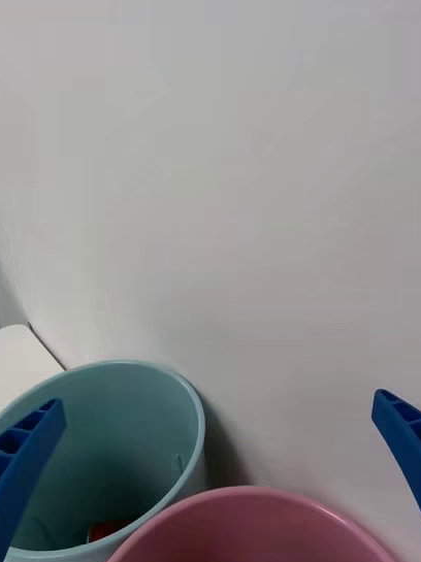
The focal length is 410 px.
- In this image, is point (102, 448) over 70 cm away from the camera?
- No
